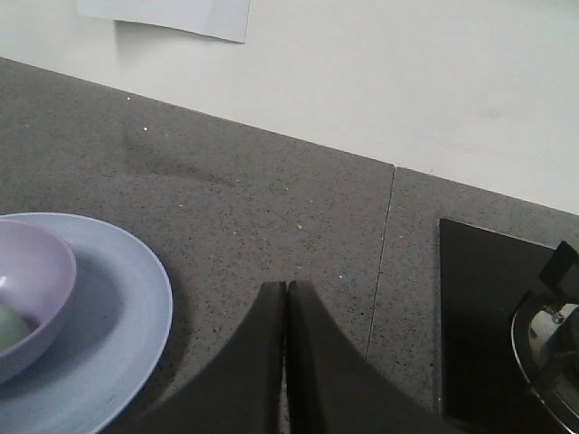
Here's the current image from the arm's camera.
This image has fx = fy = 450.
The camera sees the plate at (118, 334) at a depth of 32.2 cm.
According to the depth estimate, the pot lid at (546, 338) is 37.8 cm from the camera.
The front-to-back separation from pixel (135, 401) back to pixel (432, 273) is 15.1 cm.
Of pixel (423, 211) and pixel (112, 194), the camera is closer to pixel (112, 194).
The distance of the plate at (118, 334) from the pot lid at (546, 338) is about 34.2 cm.
